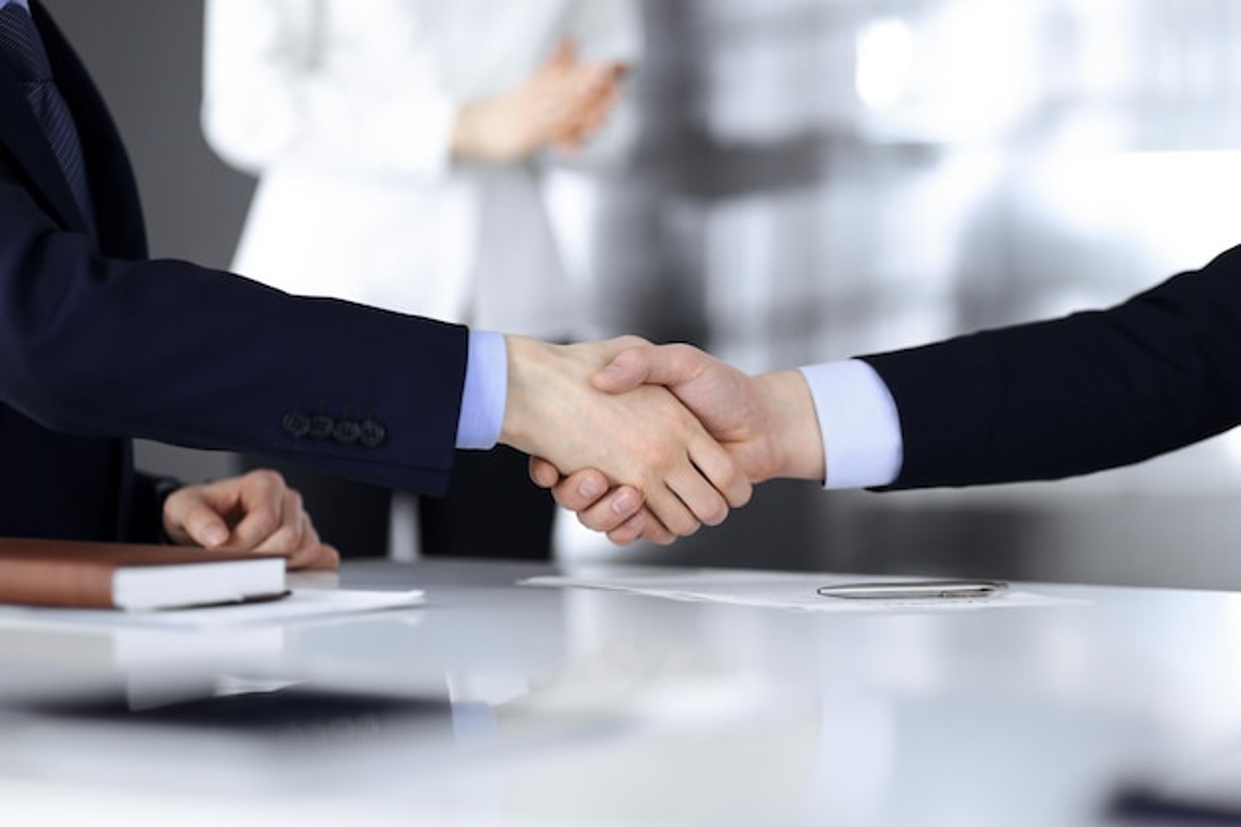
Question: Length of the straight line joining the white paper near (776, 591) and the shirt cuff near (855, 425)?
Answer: 0.18 metres.

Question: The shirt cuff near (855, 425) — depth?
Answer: 1.53 metres.

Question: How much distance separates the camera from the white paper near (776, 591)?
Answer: 1.38 metres.

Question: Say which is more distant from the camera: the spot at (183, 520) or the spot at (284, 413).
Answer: The spot at (183, 520).

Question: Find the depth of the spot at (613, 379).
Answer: 1.47 metres.

